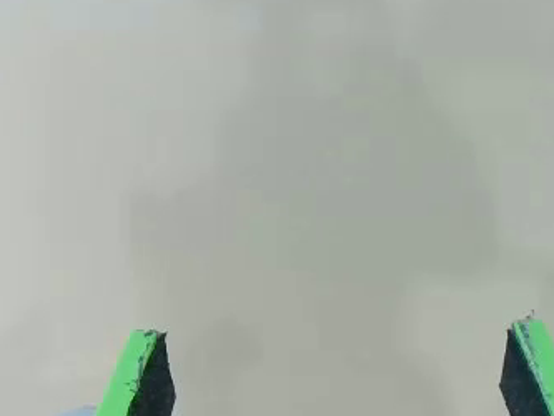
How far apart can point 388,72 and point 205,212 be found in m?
0.101

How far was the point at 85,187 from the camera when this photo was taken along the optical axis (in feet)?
0.920

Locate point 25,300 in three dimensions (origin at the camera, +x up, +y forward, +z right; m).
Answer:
(-0.047, 0.284, -0.126)

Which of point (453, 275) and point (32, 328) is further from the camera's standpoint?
point (32, 328)

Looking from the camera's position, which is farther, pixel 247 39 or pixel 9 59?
pixel 9 59

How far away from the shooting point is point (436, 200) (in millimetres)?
247

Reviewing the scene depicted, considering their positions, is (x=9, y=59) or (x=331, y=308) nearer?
(x=331, y=308)

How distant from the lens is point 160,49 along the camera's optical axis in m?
0.277

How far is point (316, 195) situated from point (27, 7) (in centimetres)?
18.8

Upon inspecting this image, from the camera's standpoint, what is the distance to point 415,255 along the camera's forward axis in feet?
0.813

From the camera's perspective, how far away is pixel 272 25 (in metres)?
0.266

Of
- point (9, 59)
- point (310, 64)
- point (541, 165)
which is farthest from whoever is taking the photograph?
point (9, 59)

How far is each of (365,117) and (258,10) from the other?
7.1 centimetres

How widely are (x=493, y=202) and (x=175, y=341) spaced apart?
0.152m

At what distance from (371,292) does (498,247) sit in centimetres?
5.7

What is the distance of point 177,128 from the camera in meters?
0.272

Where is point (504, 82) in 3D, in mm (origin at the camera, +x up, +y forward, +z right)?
(54, 244, 98)

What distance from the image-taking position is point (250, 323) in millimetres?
260

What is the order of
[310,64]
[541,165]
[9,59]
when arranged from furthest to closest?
[9,59], [310,64], [541,165]

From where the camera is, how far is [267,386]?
0.257 m

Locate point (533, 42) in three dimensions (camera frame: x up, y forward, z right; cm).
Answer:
(7.3, 24.2, 11.2)

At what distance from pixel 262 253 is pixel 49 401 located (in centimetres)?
13.4

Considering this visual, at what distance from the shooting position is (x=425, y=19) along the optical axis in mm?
252
